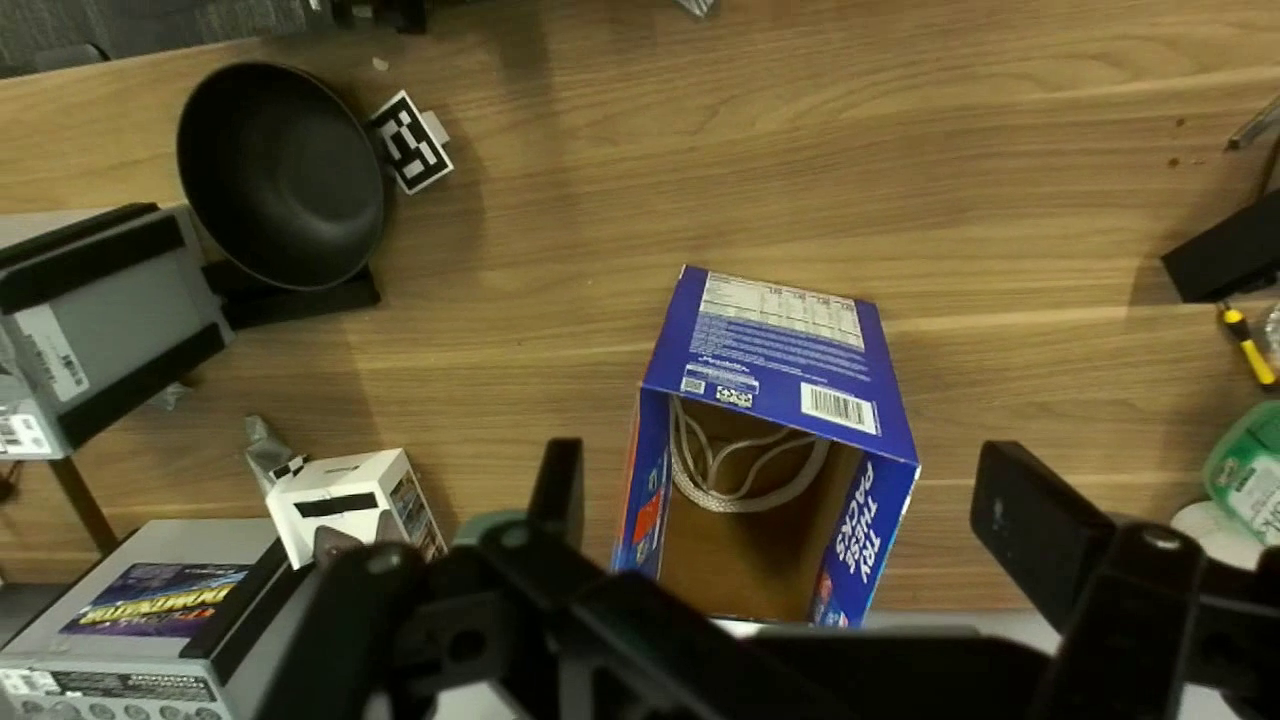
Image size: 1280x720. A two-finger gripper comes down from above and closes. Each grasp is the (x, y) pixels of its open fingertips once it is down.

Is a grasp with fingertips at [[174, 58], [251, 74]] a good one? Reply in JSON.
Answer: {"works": false, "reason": "finger_hits_object"}

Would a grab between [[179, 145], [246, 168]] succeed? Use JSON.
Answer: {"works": true}

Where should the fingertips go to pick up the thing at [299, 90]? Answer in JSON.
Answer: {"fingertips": [[236, 49], [288, 144]]}

